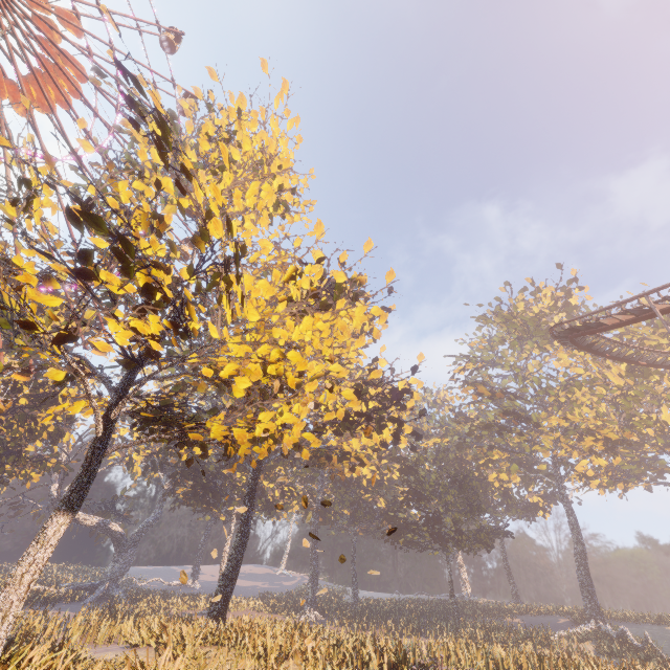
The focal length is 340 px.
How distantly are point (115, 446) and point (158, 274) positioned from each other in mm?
5472

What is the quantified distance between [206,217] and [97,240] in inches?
88.7

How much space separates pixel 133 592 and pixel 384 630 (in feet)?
111

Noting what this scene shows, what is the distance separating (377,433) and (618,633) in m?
27.4

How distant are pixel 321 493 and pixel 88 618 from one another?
31088 mm

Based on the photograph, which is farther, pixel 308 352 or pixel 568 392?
pixel 568 392

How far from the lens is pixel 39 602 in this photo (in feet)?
115

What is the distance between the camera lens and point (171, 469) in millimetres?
62125

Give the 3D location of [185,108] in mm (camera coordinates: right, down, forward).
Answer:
(-5392, -8193, 12109)

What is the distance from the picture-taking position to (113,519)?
54500 millimetres

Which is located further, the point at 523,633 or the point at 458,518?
the point at 458,518

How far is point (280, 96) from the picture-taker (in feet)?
41.3

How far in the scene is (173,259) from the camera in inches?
569

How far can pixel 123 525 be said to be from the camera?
5469cm

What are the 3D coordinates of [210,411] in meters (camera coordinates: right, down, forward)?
(-5.16, 3.20, 13.95)

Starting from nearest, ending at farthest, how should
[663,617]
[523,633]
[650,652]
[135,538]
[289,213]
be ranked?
[289,213] → [650,652] → [523,633] → [663,617] → [135,538]

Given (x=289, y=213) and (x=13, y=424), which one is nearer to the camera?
(x=289, y=213)

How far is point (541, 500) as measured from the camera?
157ft

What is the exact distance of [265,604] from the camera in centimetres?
4403

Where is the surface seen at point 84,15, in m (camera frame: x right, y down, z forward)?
(-19.10, -24.36, 25.52)

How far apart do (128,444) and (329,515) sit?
4359 centimetres

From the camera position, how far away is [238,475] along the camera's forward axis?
4469 cm

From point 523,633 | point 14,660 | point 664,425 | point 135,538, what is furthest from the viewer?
point 135,538
